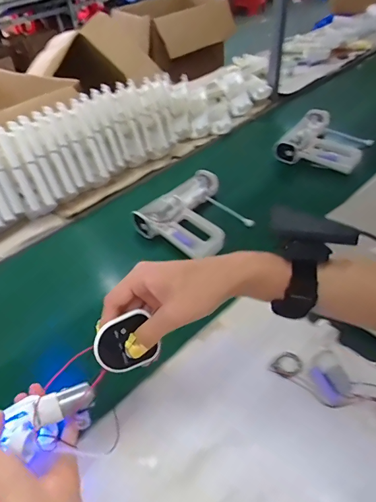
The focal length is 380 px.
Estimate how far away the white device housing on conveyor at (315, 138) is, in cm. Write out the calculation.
Endpoints: (290, 128), (353, 170)
Physical size: about 18.8 cm
Size in pixels = sqrt((353 - 290)^2 + (170 - 128)^2) = 76 px
Depth = focal length * physical size / size in pixels = 380 * 18.8 / 76 = 94.0 cm
